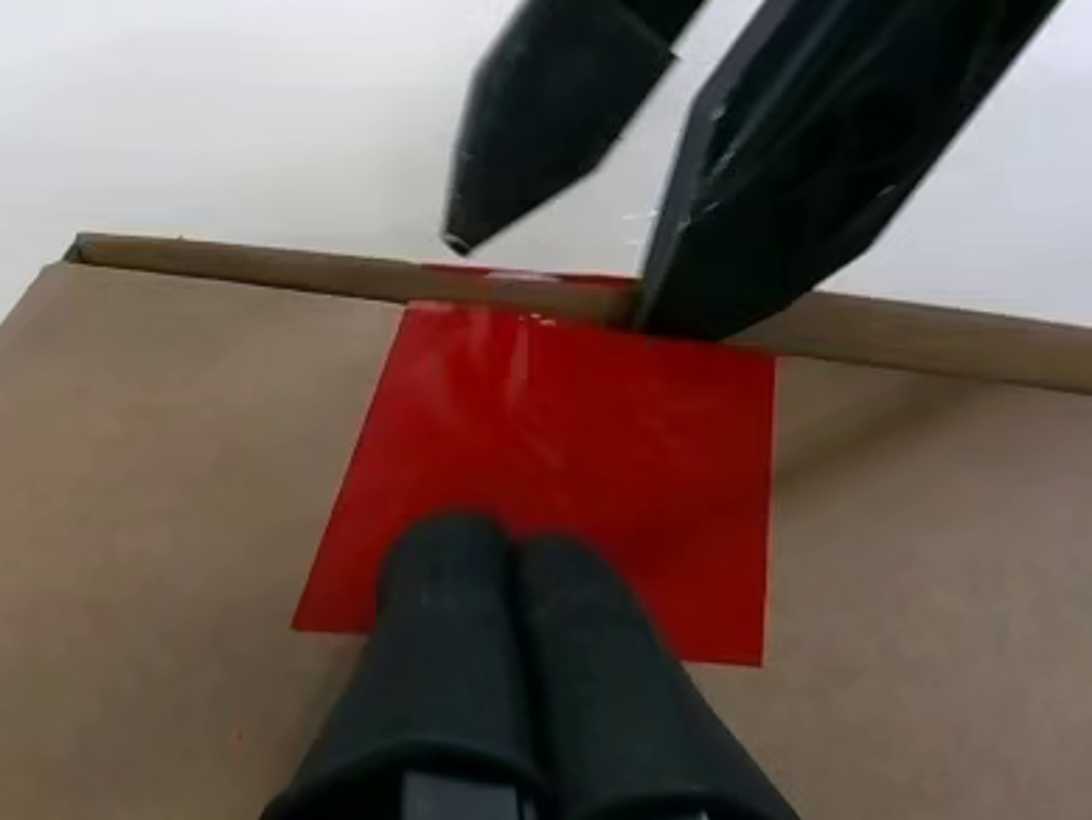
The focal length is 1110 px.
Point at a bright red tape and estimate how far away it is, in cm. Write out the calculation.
Position in the image: (624, 442)
Edge pixels: (350, 466), (767, 499)
Apparent size = √((767 − 350)² + (499 − 466)²) = 418 px
True size ≈ 4.4 cm
Distance from the camera = focal length × true size ÷ apparent size = 1110 × 4.4 ÷ 418 = 11.7 cm
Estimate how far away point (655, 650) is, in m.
0.078
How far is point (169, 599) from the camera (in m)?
0.113
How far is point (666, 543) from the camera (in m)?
0.113
